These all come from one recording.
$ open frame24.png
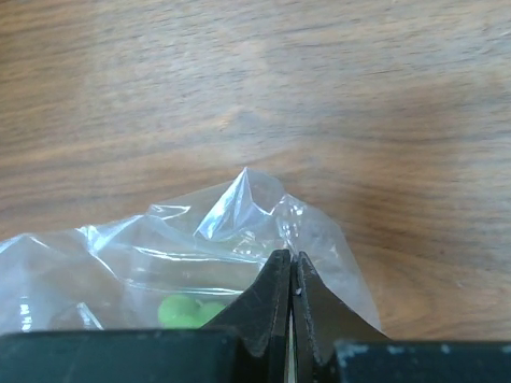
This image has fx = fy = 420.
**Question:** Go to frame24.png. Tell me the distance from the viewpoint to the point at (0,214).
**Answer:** about 0.258 m

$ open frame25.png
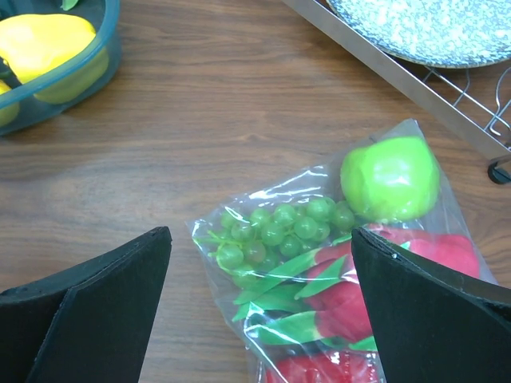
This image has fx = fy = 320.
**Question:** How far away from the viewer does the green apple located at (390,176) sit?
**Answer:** about 0.236 m

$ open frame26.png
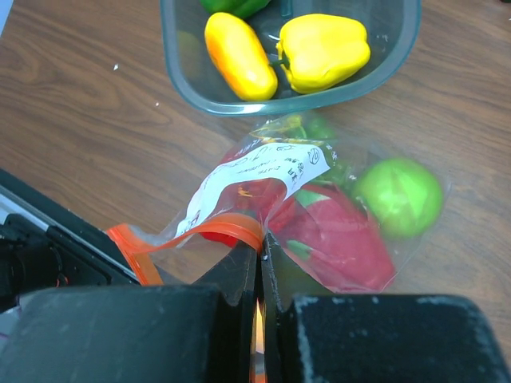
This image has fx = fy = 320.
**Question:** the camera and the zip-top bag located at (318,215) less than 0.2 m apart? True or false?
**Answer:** false

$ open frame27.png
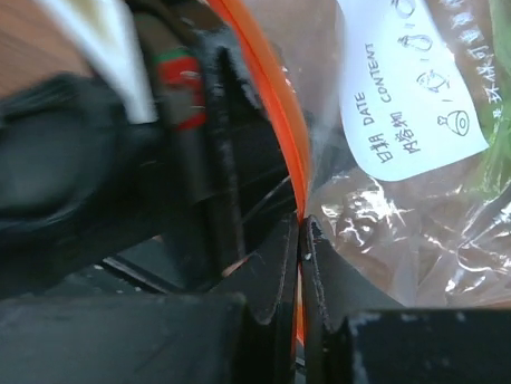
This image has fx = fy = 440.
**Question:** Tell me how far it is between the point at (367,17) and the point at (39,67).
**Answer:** about 0.233 m

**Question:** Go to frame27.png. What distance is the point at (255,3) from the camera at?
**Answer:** about 0.279 m

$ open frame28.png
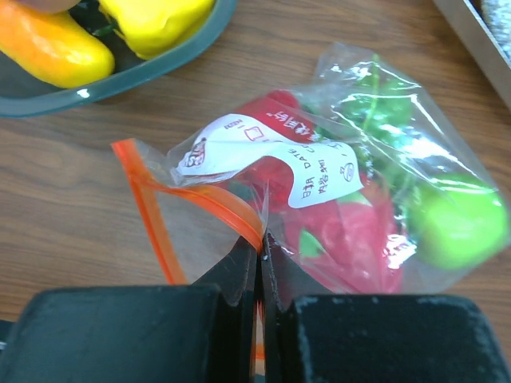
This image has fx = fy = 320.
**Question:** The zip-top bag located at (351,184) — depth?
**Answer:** about 0.223 m

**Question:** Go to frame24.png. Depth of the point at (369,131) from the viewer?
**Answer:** about 0.168 m

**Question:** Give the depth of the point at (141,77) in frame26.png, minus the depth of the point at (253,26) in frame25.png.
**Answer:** 0.069 m

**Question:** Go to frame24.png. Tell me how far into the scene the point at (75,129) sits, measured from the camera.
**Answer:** about 0.223 m

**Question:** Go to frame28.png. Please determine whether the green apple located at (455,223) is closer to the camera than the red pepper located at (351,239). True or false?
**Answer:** false

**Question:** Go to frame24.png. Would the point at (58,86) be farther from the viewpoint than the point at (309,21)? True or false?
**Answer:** true

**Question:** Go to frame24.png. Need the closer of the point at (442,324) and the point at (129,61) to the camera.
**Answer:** the point at (442,324)

